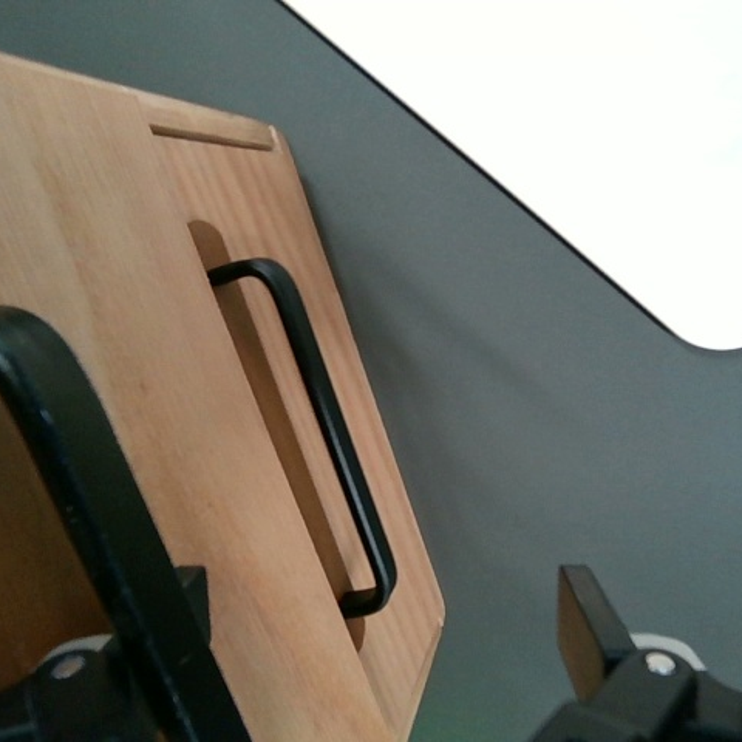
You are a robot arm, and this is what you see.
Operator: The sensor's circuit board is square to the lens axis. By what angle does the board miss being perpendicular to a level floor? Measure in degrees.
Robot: 65 degrees
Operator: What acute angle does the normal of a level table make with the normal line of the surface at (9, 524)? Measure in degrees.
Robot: 49 degrees
